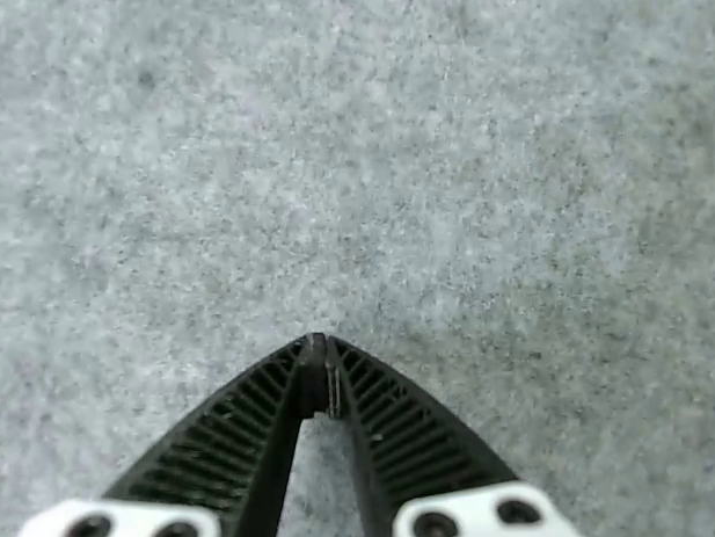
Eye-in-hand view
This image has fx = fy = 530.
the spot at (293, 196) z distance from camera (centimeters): 14.6
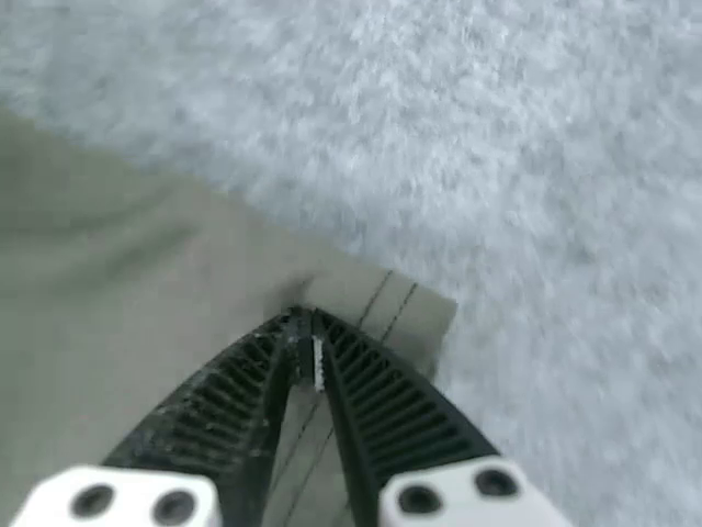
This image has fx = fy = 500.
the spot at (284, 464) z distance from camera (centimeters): 15.0
